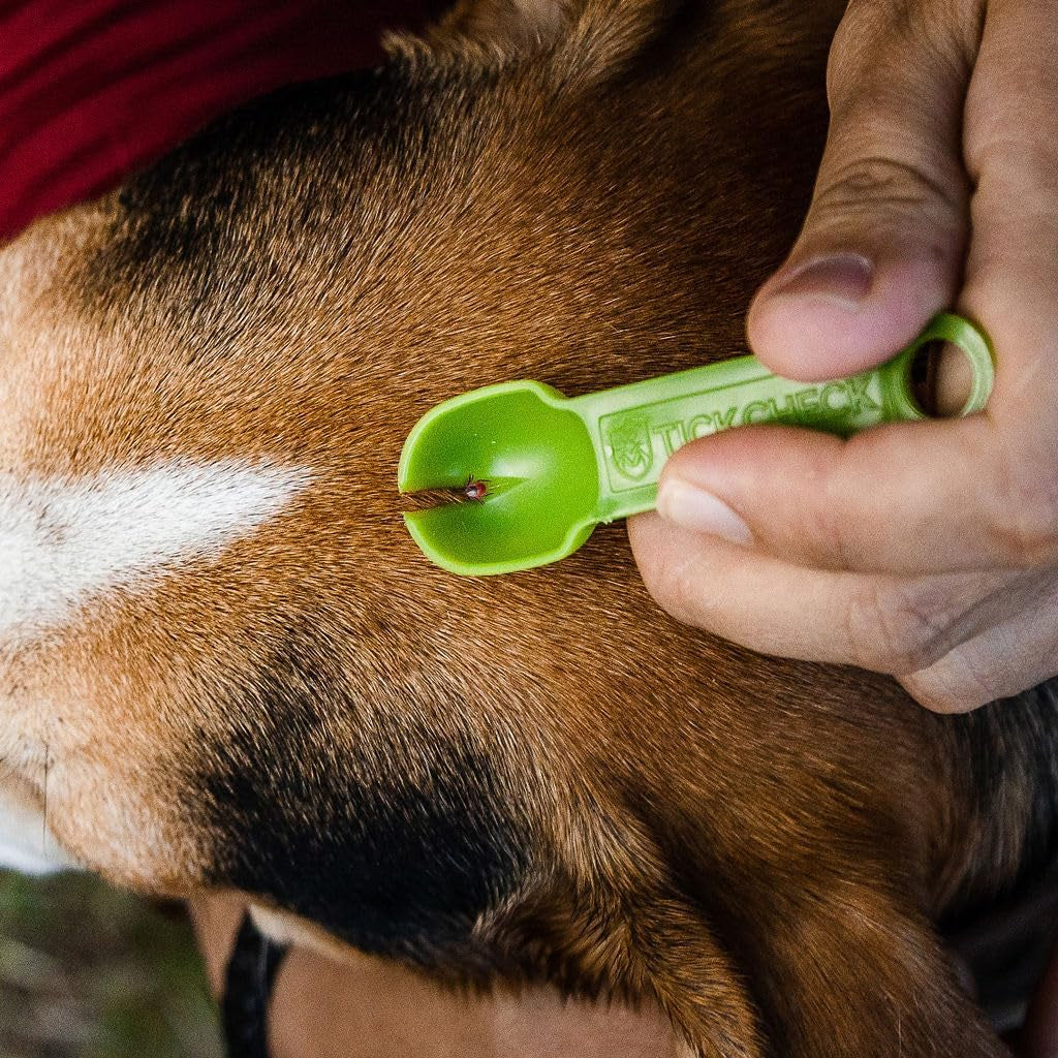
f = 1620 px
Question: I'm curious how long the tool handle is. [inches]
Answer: 2.2

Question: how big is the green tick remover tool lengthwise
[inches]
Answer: 3.3

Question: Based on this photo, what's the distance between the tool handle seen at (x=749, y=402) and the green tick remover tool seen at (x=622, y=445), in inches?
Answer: 0.8

